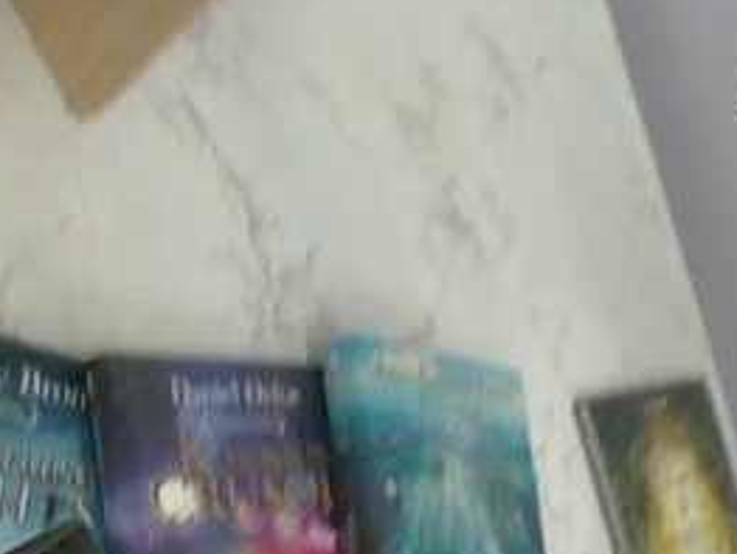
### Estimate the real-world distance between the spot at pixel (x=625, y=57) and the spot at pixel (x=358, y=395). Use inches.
20.1

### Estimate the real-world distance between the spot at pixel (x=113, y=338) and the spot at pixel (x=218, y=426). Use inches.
2.8

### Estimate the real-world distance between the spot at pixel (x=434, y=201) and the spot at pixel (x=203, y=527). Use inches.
12.0

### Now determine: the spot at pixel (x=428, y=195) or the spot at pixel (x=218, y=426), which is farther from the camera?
spot at pixel (x=428, y=195)

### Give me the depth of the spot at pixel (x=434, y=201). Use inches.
28.9

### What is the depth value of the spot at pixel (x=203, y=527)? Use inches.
19.9

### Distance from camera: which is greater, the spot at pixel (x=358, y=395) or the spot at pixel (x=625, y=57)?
spot at pixel (x=625, y=57)

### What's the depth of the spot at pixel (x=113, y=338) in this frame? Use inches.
21.9

